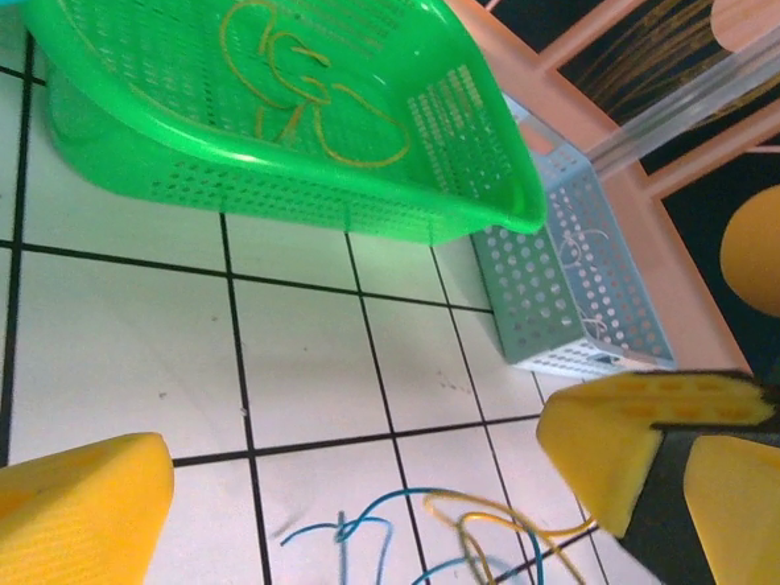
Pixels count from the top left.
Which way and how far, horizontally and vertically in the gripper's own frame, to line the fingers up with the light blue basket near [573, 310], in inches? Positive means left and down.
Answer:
(-4.8, 5.7)
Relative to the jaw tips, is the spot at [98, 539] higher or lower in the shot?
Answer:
lower
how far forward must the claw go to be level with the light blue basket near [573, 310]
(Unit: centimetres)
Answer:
29.5
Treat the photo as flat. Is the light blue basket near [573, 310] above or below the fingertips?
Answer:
above
